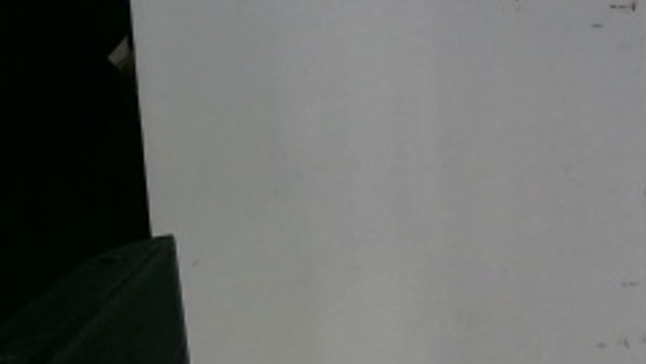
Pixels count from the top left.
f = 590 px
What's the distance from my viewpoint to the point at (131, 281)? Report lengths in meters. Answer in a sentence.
The point at (131, 281) appears at a camera distance of 0.084 m.
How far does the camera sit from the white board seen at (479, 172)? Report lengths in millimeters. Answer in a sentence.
The camera is separated from the white board seen at (479, 172) by 277 mm.
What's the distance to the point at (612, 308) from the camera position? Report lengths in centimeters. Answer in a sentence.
The point at (612, 308) appears at a camera distance of 26.2 cm.
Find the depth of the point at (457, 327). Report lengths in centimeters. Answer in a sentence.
The distance between the lens and the point at (457, 327) is 27.0 cm.
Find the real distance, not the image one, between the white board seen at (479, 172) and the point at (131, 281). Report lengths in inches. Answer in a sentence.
A string stretched from the white board seen at (479, 172) to the point at (131, 281) would measure 8.6 in.
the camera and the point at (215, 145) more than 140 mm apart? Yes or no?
yes
